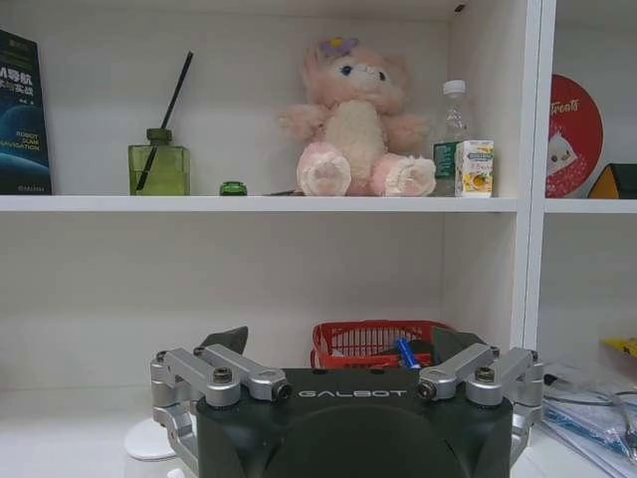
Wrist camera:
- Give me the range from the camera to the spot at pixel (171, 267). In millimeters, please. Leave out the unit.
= 712
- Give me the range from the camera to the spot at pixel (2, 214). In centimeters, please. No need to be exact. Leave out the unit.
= 53
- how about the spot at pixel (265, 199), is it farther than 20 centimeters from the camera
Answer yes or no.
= Yes
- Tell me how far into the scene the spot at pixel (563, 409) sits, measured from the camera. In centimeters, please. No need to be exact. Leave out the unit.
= 57
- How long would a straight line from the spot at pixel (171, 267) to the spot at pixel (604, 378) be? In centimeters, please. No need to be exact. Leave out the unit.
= 86
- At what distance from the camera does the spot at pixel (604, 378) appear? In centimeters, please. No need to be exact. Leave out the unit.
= 76
